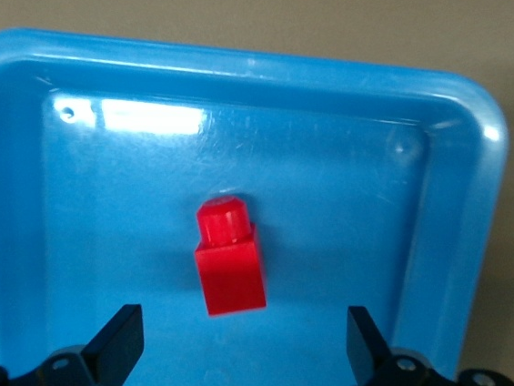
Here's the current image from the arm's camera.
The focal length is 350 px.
Q1. Consider the blue tray located at (366, 167). Is the red block located at (228, 259) to its right or its left in the image?
A1. left

Q2. Can you tell me whether moving the gripper 6cm forward would bring its fingertips beyond the blue tray located at (366, 167)? Write 1 for yes and 0 for no.
A2. 1

Q3. To increase the distance from the red block located at (228, 259), which vertical direction in the image should the gripper take?
A3. down

